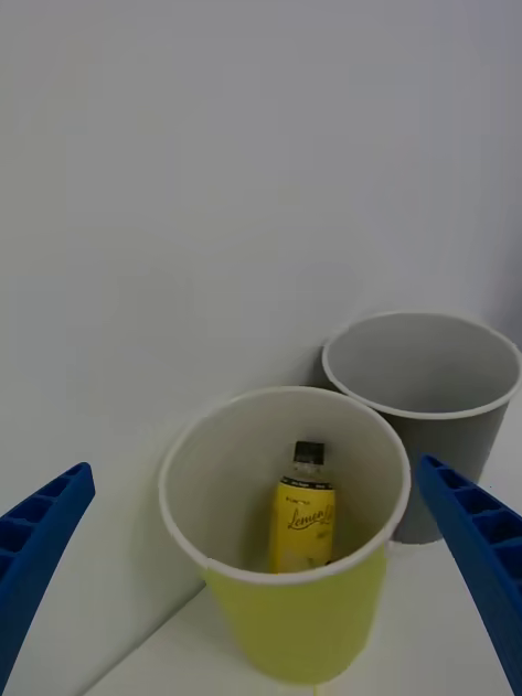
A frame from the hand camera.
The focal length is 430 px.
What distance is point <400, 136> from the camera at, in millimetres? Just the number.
492

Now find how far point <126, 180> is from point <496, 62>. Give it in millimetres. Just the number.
544

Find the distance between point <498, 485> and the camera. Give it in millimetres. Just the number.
586

